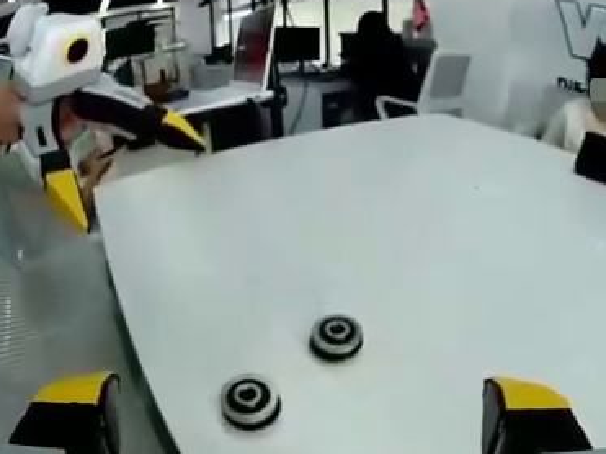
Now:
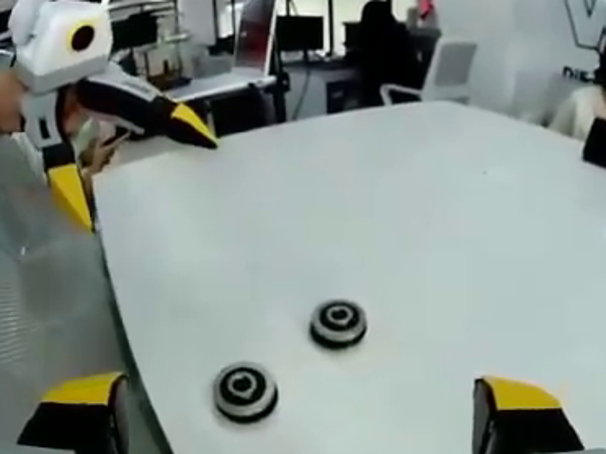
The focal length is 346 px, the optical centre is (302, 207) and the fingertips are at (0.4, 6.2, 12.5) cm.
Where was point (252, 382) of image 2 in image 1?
[257, 393]
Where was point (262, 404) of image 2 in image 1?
[267, 412]
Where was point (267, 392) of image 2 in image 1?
[271, 402]
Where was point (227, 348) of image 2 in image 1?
[229, 360]
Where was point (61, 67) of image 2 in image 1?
[57, 79]
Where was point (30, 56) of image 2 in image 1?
[27, 68]
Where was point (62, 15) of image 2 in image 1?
[58, 29]
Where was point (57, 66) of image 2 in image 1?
[54, 77]
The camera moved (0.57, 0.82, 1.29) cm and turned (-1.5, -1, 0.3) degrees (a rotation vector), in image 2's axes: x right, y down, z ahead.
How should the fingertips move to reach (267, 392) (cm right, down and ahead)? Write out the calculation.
Match in image 1: (271, 402)
Lens distortion: large, but it mostly cancels out here
With the camera's turn undone = (271, 402) rotated by (1.5, 1, -0.3) degrees = (278, 390)
Disparity in x = 278 - 267 = 11 px
Pixels from centre = 278 - 302 = -24 px
Depth = (focal length * move right - pixels from centre * move ahead) / disparity = (346 * 0.57 - (-24) * 1.29) / 11 = (197.22 - (-30.96)) / 11 = 228.18 / 11 = 20.7 cm
Right of the camera ~ -2.4 cm
Down from the camera ~ 12.4 cm
Offset = (right, down, depth) - fingertips = (-2.4, 12.4, 20.7) - (0.4, 6.2, 12.5) = (-2.8, 6.2, 8.2) cm
Would the fingertips close on that exact spot? no
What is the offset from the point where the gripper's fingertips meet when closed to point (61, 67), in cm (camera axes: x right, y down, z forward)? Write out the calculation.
Match in image 1: (57, 79)
Lens distortion: too large to triangulate
Depth ~ 19.2 cm
Right of the camera ~ -17.6 cm
Down from the camera ~ -10.2 cm
Offset = (right, down, depth) - fingertips = (-17.6, -10.2, 19.2) - (0.4, 6.2, 12.5) = (-18.0, -16.4, 6.7) cm
Would the fingertips close on that exact spot? no
